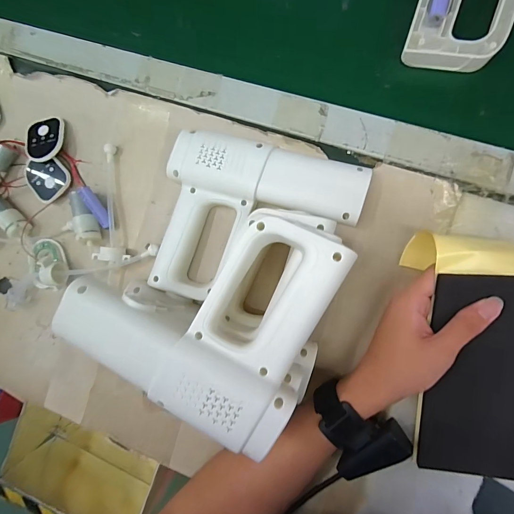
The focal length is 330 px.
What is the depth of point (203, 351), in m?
0.237
